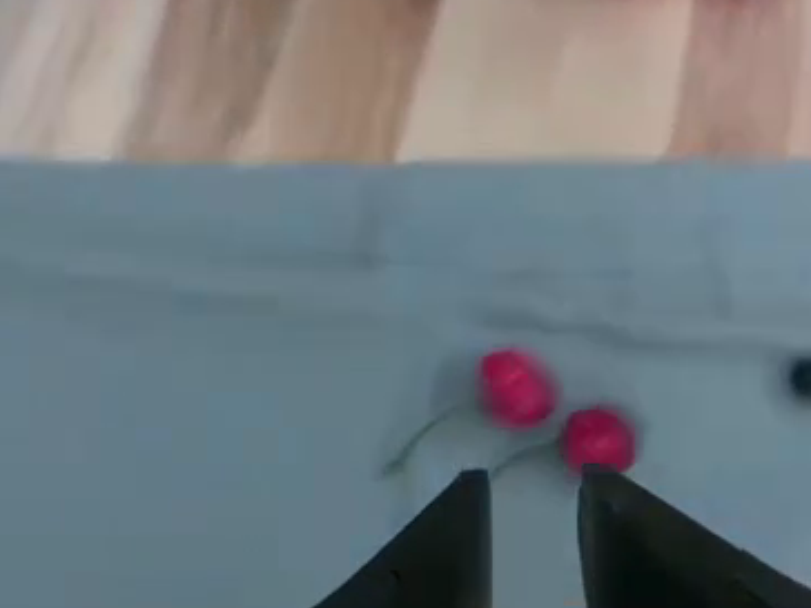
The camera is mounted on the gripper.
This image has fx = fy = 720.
Prompt: If the goal is to get the red cherry at (598,435) farther from the photo's vertical midline, should I tap its left or right side?
Response: left

Prompt: Suppose the picture is rotated 270 degrees clockwise. Is the red cherry at (598,435) then in the top or bottom half?
Response: top

